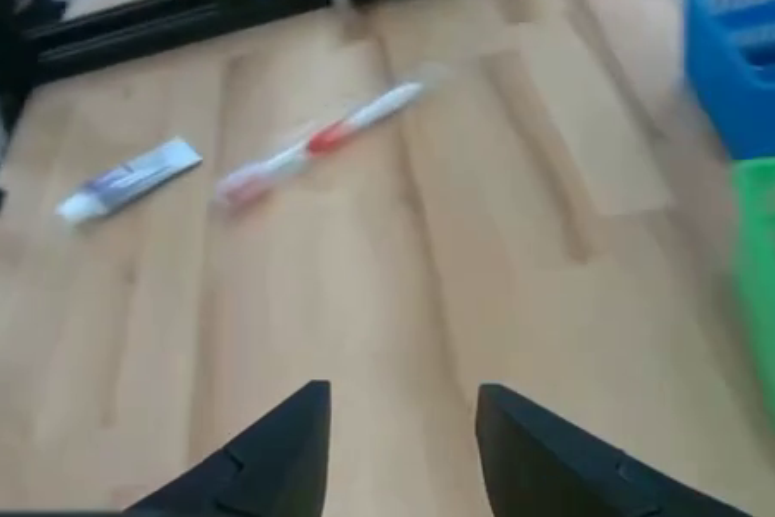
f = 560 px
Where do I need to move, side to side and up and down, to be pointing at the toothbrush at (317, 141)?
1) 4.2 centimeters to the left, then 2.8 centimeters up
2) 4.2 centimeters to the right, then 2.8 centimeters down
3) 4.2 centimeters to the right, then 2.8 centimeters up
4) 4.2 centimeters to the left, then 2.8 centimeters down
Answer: 1
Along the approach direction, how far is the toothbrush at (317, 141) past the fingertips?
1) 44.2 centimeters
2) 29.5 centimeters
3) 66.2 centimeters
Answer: 2
